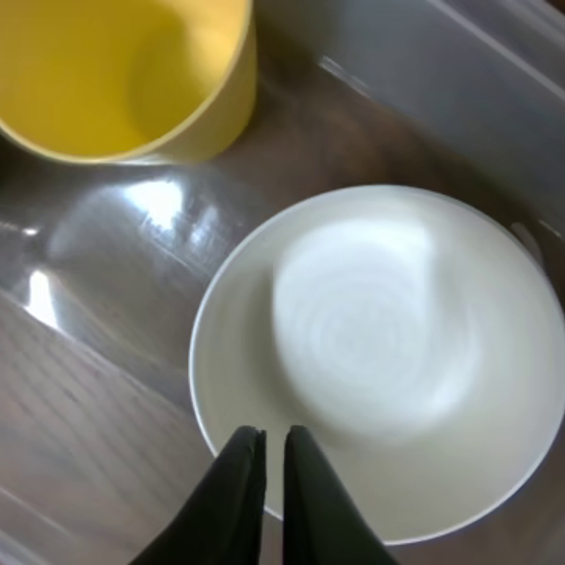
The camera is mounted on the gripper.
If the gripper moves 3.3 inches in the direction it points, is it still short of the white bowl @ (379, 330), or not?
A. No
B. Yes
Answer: B.
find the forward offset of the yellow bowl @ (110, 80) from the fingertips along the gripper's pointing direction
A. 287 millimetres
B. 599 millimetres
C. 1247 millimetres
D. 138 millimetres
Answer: D.
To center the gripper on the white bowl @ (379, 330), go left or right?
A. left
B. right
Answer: B.
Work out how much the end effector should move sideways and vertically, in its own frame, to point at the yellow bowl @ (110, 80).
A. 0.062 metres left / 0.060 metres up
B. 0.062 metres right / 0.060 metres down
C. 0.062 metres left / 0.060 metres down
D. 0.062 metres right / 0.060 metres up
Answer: A.
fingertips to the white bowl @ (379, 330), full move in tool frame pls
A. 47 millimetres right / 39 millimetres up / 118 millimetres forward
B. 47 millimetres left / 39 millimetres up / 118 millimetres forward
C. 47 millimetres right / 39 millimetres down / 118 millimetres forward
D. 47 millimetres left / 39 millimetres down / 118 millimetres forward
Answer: C.
